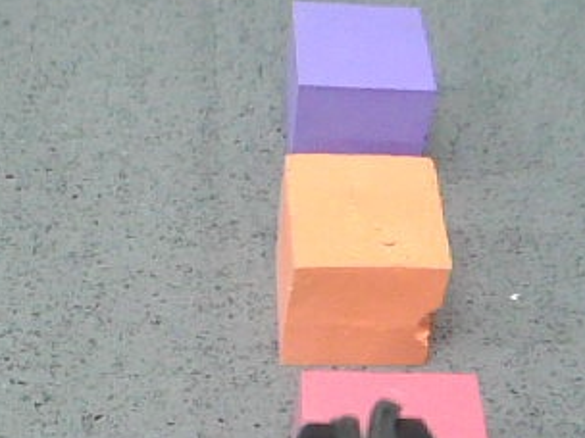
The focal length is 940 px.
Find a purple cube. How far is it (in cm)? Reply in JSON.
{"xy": [362, 85], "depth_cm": 40.9}
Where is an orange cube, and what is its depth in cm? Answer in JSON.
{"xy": [366, 264], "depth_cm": 34.0}
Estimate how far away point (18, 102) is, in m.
0.465
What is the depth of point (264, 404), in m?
0.369
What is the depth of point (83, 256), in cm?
40.7
